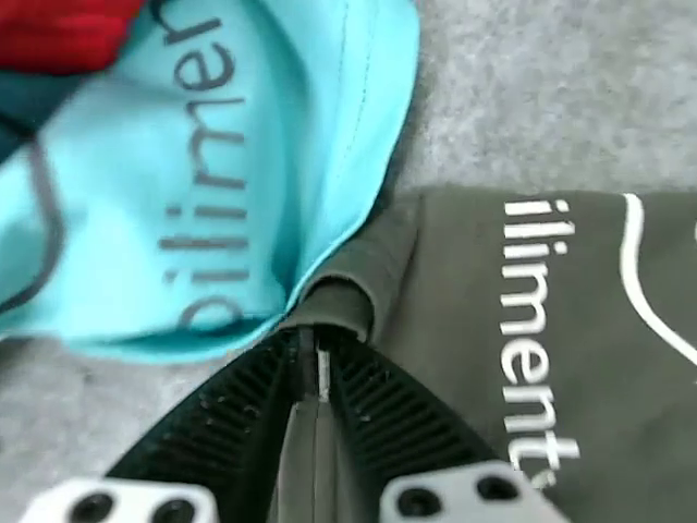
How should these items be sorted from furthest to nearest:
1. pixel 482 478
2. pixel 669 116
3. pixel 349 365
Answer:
pixel 669 116
pixel 349 365
pixel 482 478

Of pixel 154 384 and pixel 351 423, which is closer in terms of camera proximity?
pixel 351 423

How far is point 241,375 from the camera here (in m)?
0.10

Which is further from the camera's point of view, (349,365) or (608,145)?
(608,145)

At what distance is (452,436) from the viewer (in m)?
0.09

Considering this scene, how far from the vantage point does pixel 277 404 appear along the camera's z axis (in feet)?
0.33

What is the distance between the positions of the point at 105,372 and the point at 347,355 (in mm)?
76

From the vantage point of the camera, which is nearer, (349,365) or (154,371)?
(349,365)

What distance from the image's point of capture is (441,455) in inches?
3.26

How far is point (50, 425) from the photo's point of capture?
0.14 m

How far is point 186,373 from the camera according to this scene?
0.471ft

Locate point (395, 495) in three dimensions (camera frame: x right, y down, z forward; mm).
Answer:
(9, 35, 72)

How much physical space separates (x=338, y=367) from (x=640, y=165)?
10.7 cm

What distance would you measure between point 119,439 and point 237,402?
0.07 m

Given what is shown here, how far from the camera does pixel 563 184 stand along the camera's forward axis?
144 millimetres

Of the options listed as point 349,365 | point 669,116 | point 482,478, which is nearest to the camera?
point 482,478

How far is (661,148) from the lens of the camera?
0.14 metres

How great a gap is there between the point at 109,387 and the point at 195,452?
0.07 meters

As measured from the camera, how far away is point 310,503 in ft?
0.45

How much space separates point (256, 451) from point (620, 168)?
0.415 feet

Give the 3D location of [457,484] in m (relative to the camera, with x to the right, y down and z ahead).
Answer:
(0.018, 0.034, 0.075)

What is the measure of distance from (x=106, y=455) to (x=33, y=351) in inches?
1.46

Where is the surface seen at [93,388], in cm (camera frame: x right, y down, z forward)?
(-7.0, 3.8, 14.3)
